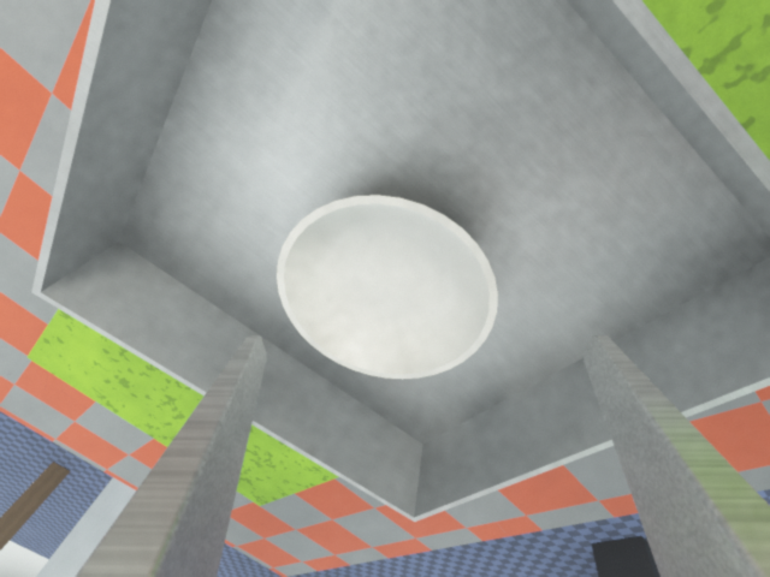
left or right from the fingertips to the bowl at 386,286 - Left.
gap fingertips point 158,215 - 14 cm.
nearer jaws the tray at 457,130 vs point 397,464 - The tray at 457,130.
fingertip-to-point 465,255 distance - 4 cm.
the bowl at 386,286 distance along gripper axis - 5 cm.
